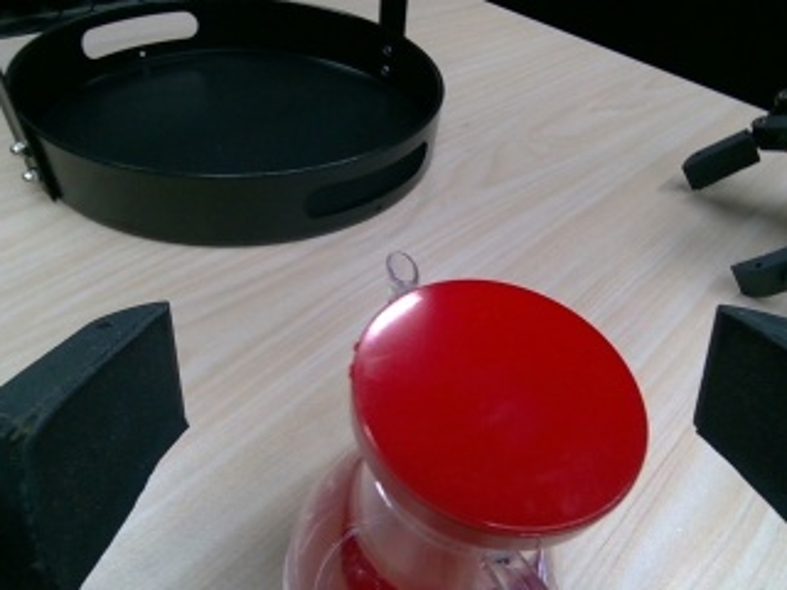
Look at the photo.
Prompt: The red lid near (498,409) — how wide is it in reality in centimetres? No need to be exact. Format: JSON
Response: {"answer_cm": 4}

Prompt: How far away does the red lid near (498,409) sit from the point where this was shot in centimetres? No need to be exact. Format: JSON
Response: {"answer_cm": 8}

